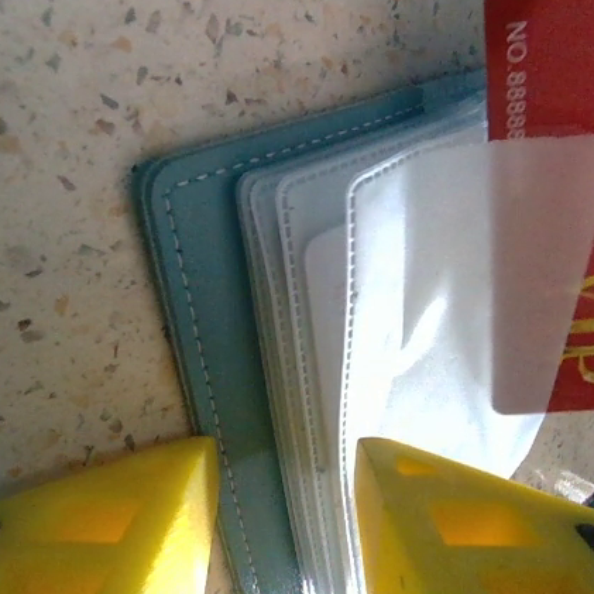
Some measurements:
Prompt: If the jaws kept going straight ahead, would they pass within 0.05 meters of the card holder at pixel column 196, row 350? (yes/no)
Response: Yes.

